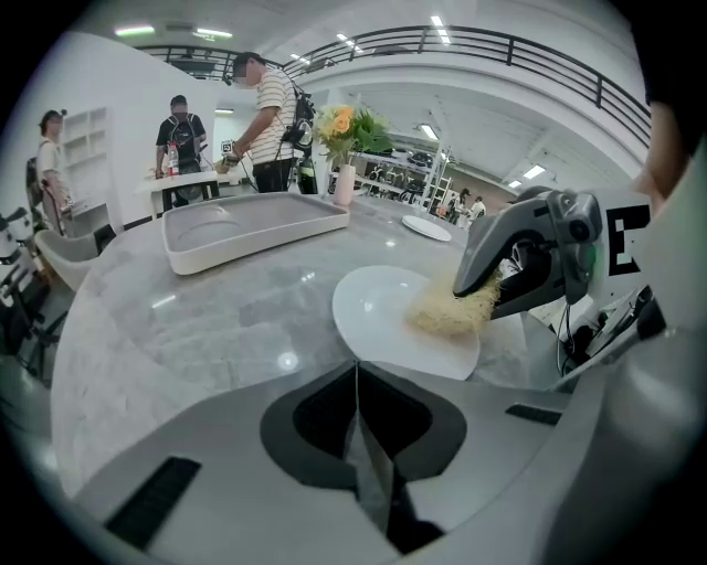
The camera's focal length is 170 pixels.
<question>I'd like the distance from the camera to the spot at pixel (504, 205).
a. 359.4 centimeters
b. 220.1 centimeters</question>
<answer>a. 359.4 centimeters</answer>
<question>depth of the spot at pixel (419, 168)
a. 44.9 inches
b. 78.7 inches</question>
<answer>b. 78.7 inches</answer>
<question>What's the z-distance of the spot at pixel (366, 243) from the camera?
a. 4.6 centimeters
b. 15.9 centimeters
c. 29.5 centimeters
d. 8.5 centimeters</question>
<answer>c. 29.5 centimeters</answer>
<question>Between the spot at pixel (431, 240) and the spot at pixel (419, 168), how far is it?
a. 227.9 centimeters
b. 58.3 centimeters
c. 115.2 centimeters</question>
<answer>a. 227.9 centimeters</answer>
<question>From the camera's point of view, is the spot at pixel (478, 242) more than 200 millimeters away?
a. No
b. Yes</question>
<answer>a. No</answer>
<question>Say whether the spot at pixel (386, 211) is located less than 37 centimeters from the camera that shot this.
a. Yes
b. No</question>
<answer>b. No</answer>
